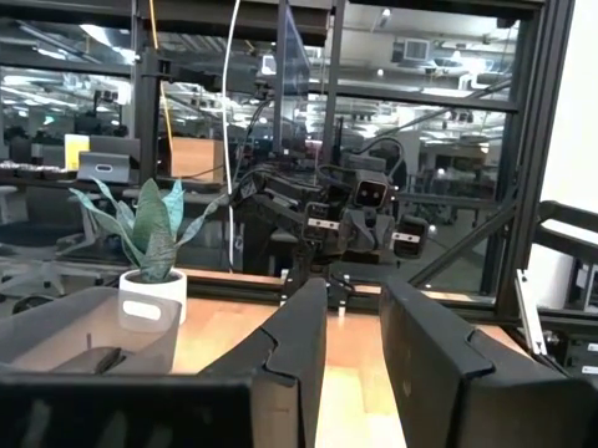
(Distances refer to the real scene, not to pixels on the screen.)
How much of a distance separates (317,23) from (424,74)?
966 millimetres

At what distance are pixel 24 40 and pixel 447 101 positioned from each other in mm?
3297

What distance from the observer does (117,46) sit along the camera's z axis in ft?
10.365

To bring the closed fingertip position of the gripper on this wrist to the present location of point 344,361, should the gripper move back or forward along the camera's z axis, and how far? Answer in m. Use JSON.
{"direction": "forward", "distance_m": 0.450}

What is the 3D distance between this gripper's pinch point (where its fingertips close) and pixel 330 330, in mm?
575

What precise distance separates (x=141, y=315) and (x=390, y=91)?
120.95 inches

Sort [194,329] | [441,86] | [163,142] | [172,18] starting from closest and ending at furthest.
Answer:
[194,329]
[163,142]
[172,18]
[441,86]

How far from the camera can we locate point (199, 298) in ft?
2.494

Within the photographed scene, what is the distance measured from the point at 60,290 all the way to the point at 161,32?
2.016m

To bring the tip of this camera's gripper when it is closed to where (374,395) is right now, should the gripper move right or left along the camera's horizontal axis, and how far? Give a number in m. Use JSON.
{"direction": "right", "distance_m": 0.077}

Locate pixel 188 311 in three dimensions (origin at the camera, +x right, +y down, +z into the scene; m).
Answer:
(-0.187, 0.150, 0.695)

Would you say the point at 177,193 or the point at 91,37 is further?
the point at 91,37

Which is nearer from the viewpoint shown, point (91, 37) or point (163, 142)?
point (163, 142)

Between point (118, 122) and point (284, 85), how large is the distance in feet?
8.450

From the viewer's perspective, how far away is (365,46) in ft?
10.702

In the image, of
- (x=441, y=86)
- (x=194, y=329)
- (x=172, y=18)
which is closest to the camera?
(x=194, y=329)

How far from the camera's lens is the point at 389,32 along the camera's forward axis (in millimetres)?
3229

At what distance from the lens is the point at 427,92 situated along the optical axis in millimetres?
3249

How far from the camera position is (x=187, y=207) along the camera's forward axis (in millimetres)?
1109

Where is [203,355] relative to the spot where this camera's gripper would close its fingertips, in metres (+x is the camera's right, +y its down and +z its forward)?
(-0.143, 0.157, 0.438)

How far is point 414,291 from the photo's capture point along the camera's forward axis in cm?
9.6

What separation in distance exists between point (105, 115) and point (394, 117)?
2301 mm

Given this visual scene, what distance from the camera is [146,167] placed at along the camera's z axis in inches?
47.09

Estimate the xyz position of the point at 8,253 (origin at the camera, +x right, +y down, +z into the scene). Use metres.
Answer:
(-2.122, 0.214, 3.011)

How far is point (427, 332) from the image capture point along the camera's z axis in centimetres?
7.2

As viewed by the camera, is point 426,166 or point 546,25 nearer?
point 546,25

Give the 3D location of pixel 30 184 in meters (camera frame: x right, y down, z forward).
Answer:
(-1.218, -0.178, 1.874)
